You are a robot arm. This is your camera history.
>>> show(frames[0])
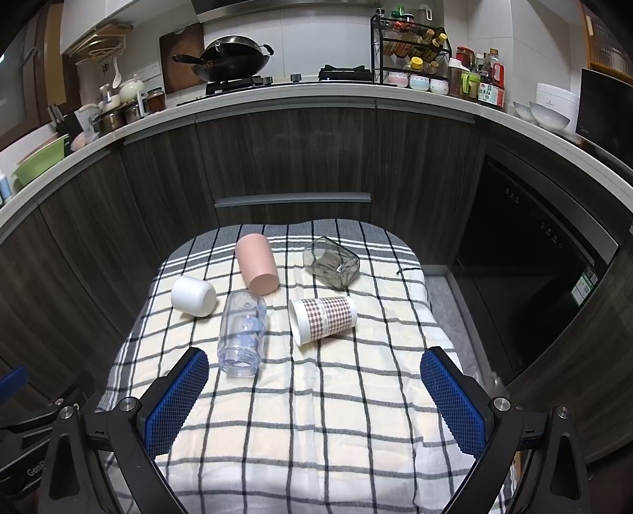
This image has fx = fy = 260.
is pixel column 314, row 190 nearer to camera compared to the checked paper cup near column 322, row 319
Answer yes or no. No.
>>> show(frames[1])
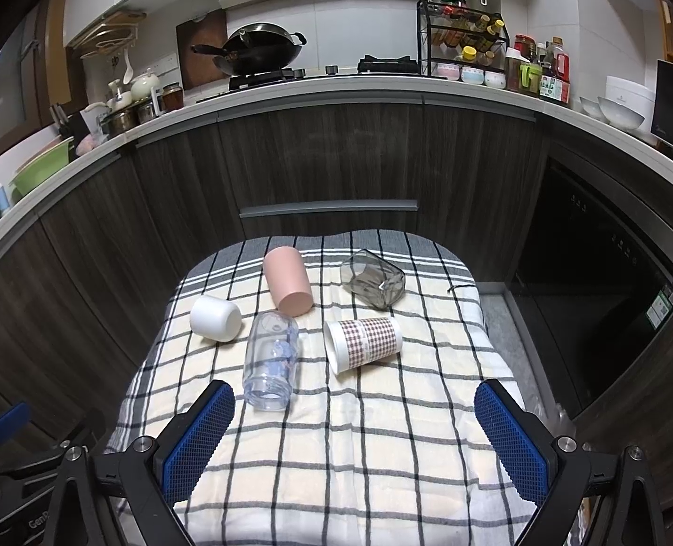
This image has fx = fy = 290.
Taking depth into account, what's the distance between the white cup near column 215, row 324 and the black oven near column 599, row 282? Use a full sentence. The white cup near column 215, row 324 and the black oven near column 599, row 282 are 791 mm apart.
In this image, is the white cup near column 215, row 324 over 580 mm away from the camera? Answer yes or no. No.
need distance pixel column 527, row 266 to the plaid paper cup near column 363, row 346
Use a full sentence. Between pixel column 527, row 266 and the plaid paper cup near column 363, row 346, the distance is 808 mm.
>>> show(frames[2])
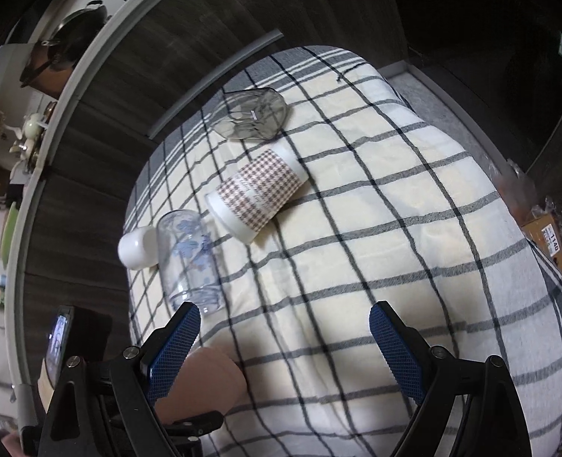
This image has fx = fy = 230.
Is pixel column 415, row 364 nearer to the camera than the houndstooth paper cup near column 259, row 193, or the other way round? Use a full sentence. Between the houndstooth paper cup near column 259, row 193 and pixel column 415, row 364, the one that comes first in depth is pixel column 415, row 364.
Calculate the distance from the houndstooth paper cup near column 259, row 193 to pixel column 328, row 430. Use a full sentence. Between the houndstooth paper cup near column 259, row 193 and pixel column 328, row 430, the distance is 242 mm.
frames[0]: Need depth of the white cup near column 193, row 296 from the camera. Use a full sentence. In camera coordinates, the white cup near column 193, row 296 has a depth of 387 mm.
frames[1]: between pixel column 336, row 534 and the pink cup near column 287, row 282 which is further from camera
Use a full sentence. Out of pixel column 336, row 534 and the pink cup near column 287, row 282, the one further from the camera is the pink cup near column 287, row 282.
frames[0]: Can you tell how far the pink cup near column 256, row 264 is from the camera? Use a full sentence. Seen from the camera, the pink cup near column 256, row 264 lies at a depth of 443 mm.
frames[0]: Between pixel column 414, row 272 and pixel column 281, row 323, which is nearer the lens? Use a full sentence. Pixel column 281, row 323 and pixel column 414, row 272 differ in depth, and the closer of them is pixel column 281, row 323.
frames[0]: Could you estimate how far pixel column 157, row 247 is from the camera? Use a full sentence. Looking through the camera, pixel column 157, row 247 is about 1041 mm away.
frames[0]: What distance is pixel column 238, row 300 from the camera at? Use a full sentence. The distance between the lens and pixel column 238, row 300 is 365 mm.
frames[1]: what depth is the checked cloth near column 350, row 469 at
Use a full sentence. The depth of the checked cloth near column 350, row 469 is 265 mm.
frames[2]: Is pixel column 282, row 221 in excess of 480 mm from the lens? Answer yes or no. No.
